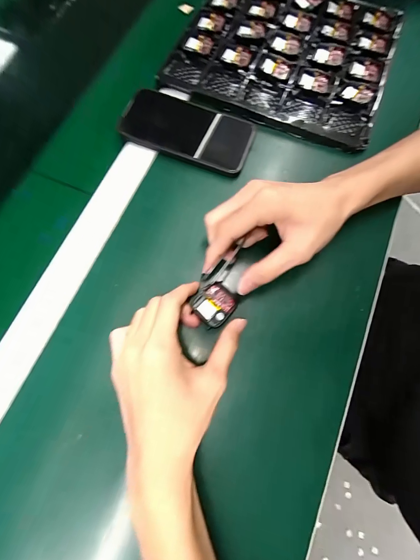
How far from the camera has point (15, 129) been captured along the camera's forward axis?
914 mm

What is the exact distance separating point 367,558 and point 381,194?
1.17 metres

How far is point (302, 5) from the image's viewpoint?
37.1cm

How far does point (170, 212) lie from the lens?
0.37 m

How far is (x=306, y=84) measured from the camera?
0.34 m

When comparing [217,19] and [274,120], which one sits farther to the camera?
[217,19]

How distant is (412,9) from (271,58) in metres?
0.23

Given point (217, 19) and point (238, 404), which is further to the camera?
point (217, 19)

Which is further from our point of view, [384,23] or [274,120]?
[384,23]

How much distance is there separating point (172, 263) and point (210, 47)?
316 millimetres

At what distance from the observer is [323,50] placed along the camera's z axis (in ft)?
1.13

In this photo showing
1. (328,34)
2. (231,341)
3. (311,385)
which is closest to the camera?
(231,341)

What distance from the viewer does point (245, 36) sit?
0.35 meters

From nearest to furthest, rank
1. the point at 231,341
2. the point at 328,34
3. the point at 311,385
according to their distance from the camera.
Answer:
the point at 231,341, the point at 311,385, the point at 328,34

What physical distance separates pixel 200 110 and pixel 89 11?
66.7 cm

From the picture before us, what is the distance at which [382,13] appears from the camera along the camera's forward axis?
0.36 m

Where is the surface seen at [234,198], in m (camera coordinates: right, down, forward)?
(0.023, -0.077, 0.241)

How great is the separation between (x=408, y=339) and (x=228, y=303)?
0.27 metres

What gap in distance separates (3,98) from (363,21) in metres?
1.04

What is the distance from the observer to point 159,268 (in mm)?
412

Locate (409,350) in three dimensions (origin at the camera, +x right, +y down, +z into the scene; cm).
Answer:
(26.9, 9.4, 35.8)

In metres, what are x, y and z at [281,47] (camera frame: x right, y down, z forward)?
(0.100, -0.325, 0.351)

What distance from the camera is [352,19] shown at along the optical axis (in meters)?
0.36
